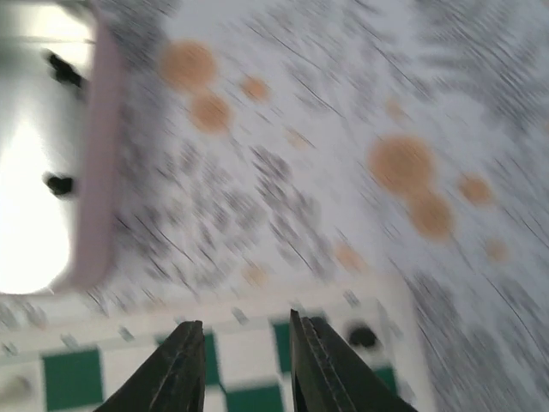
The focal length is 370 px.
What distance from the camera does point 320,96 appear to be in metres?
0.28

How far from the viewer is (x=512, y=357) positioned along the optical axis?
0.25 metres

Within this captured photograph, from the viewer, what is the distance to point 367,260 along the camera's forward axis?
0.26 metres

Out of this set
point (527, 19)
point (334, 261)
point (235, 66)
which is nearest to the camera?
point (334, 261)

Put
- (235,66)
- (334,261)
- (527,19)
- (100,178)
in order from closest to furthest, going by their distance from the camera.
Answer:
(100,178)
(334,261)
(235,66)
(527,19)

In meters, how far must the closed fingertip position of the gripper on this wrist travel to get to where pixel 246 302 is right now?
0.15

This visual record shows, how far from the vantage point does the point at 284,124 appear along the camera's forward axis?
26.8 centimetres

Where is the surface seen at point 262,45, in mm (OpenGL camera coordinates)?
(-9, 122, -279)

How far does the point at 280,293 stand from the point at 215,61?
175mm

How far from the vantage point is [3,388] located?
21.5cm

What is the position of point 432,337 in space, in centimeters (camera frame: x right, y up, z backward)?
(10.4, -8.7, -25.0)

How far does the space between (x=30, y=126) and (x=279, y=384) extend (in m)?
0.24

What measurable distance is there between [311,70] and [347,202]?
0.10m

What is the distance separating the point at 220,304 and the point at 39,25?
230mm

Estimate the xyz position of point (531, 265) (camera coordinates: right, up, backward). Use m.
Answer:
(0.177, -0.041, -0.266)

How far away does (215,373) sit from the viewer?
0.757 ft

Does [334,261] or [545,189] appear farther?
[545,189]

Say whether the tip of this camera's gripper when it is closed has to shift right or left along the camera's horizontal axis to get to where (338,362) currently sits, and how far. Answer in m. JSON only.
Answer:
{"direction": "right", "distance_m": 0.017}

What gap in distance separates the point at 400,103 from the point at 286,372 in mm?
207

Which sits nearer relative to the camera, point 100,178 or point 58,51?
point 100,178

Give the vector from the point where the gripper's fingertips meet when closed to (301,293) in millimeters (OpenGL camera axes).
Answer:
(23, -23, -151)

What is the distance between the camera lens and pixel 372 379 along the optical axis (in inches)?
2.49

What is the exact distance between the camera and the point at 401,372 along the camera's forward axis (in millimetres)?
242

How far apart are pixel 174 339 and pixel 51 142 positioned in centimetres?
22.9

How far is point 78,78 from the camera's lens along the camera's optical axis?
25.6 centimetres

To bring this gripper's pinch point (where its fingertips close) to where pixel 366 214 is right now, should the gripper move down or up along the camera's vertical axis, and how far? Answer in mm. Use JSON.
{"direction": "up", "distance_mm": 29}

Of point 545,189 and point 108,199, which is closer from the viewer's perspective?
point 108,199
